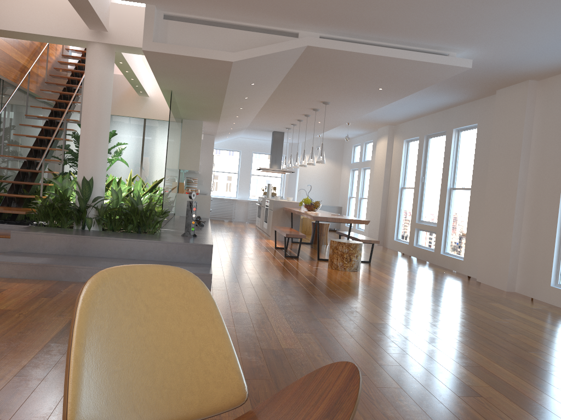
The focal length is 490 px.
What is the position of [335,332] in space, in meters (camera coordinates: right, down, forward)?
(0.41, 0.93, 3.66)

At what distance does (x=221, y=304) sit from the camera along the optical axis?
4210 millimetres

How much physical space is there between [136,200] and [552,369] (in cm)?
507

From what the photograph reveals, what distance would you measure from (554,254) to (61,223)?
5.77 meters

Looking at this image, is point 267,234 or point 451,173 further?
point 267,234

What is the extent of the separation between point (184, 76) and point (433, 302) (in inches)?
149

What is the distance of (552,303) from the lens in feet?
18.3

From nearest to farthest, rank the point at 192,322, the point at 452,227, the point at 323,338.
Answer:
the point at 192,322
the point at 323,338
the point at 452,227

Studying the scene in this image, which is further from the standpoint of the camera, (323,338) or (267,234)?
(267,234)

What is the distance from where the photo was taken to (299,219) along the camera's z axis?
33.4ft

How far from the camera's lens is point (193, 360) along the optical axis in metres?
1.57

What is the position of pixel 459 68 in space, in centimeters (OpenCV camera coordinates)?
(194, -154, 525)

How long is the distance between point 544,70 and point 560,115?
1.86ft

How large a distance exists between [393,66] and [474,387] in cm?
373

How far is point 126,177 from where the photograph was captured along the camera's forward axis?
32.8ft

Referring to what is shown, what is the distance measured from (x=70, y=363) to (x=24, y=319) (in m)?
2.33

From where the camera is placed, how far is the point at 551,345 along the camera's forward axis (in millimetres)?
3845

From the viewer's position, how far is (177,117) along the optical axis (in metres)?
8.04

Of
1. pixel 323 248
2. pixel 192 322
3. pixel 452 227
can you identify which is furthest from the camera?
pixel 323 248

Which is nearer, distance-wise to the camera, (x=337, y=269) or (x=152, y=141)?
(x=337, y=269)

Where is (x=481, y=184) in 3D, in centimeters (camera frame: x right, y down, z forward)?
(299, -39, 723)

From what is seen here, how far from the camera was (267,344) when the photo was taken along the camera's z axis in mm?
3233

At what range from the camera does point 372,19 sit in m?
4.54
